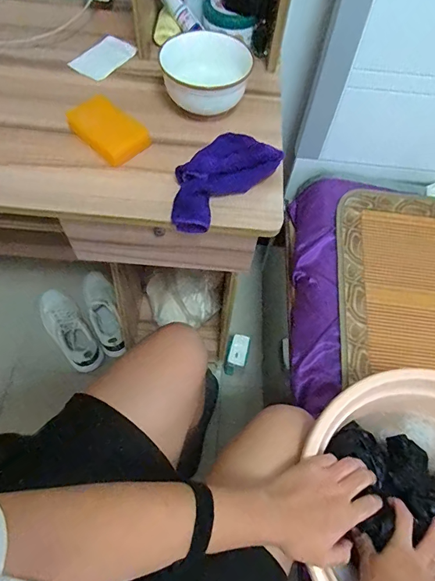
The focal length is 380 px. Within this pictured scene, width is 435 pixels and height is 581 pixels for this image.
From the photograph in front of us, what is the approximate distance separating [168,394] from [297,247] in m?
0.432

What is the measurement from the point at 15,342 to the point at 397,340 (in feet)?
3.578

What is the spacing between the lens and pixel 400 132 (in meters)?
0.817

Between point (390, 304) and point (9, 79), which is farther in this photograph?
point (390, 304)

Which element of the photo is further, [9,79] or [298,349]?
[298,349]

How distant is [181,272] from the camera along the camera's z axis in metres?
1.106

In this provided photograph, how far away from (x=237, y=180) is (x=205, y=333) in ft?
2.330

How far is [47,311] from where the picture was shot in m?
1.132

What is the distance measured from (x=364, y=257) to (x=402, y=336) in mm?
172

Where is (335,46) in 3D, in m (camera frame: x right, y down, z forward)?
(0.210, -0.433, 0.683)

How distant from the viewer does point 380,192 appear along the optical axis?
850 millimetres

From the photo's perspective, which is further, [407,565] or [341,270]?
[341,270]

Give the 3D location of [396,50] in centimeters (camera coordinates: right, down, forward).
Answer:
(31.7, -42.3, 68.0)

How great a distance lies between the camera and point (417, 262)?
0.791 metres

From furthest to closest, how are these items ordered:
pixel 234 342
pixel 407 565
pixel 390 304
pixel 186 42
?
pixel 234 342, pixel 390 304, pixel 186 42, pixel 407 565

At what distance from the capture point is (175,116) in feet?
1.906

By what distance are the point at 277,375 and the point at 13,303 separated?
860 mm

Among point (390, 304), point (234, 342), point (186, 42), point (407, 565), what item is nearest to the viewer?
point (407, 565)

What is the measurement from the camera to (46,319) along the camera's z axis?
3.654ft

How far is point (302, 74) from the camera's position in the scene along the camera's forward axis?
82.5 cm

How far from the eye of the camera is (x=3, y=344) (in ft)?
3.944

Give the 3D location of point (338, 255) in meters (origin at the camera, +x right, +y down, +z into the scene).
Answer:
(0.247, -0.071, 0.785)

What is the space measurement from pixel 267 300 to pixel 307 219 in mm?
473
